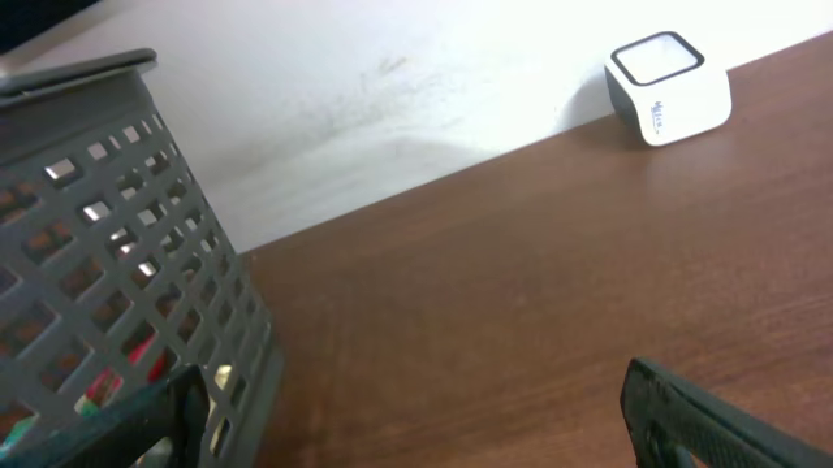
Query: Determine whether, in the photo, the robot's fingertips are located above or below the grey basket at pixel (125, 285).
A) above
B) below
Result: B) below
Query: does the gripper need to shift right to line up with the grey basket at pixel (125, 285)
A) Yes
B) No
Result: B) No
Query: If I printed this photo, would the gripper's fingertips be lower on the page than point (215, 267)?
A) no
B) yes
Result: B) yes
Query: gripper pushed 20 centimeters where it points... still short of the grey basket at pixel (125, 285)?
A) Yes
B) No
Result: B) No
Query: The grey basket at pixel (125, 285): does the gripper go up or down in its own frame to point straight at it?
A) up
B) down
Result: B) down
